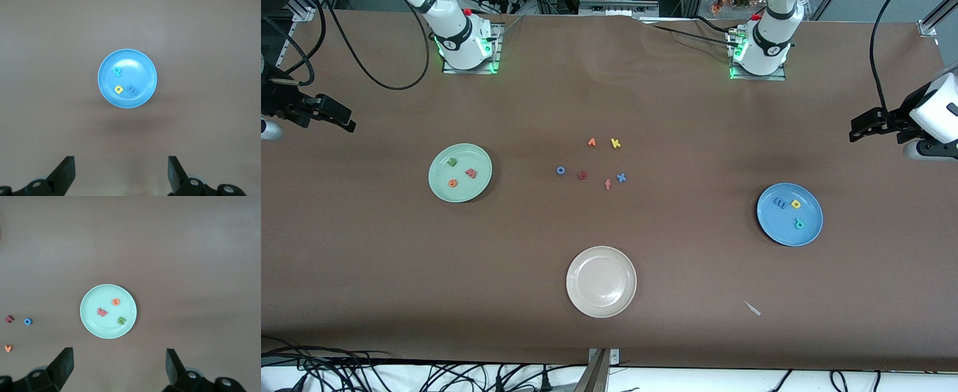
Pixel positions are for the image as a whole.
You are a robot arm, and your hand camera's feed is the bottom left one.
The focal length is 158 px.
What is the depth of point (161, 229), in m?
0.529
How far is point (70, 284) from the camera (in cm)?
56.5
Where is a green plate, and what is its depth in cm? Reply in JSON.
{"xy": [92, 308], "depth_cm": 57.2}
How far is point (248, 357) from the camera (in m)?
0.604
